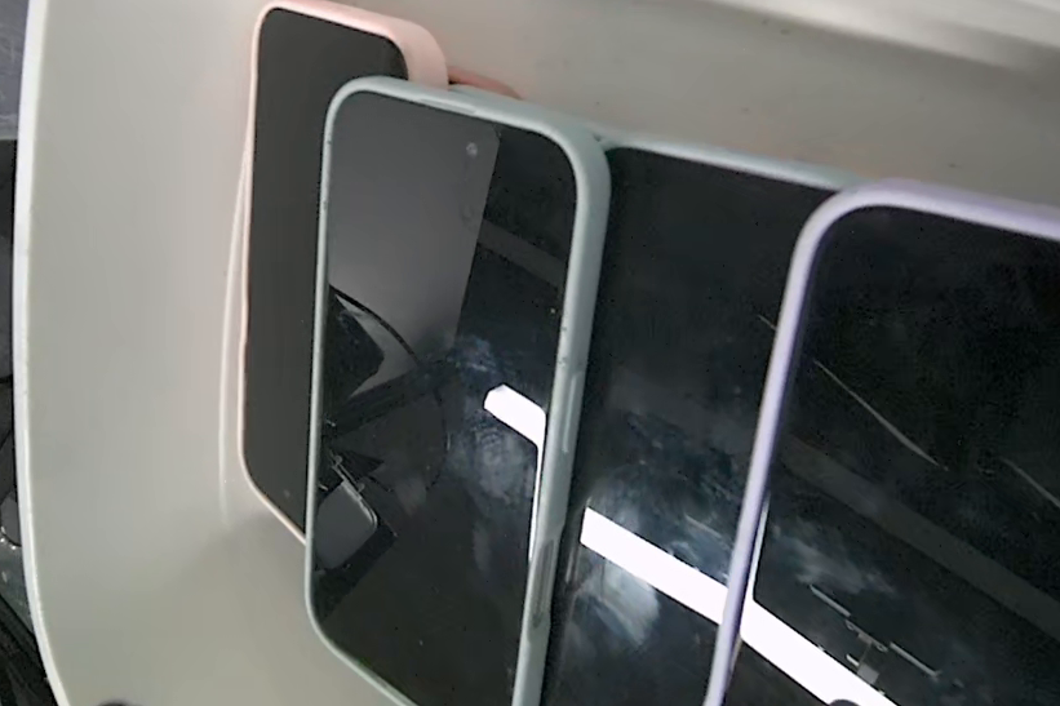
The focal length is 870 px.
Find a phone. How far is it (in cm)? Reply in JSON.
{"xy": [464, 186], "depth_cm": 18.6}
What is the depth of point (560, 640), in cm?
19.7
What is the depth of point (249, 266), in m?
0.27
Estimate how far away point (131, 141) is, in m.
0.25
